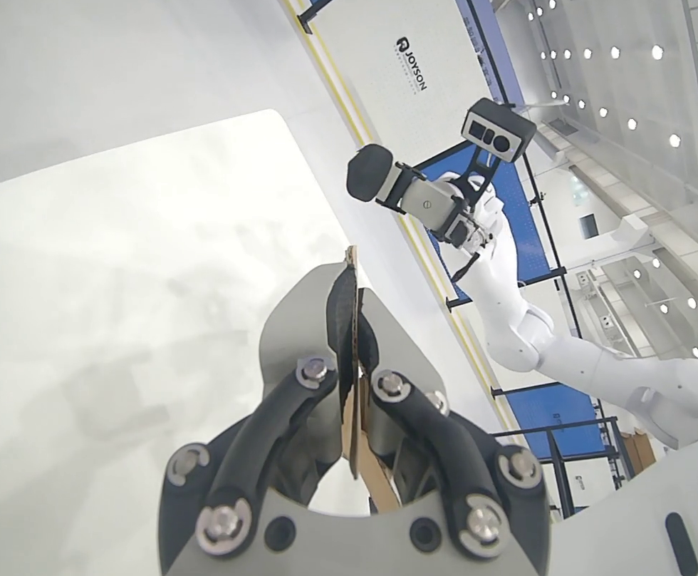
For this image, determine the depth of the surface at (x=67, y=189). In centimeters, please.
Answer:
29 centimeters
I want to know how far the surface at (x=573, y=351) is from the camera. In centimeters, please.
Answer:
55 centimeters
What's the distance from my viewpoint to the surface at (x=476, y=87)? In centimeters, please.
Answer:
253 centimeters
